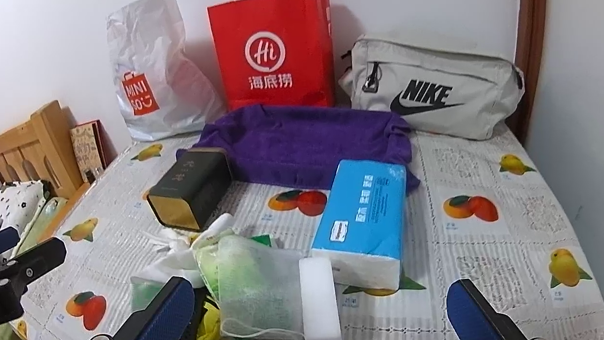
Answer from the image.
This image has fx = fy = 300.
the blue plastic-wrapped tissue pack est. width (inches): 3
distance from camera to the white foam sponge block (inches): 9
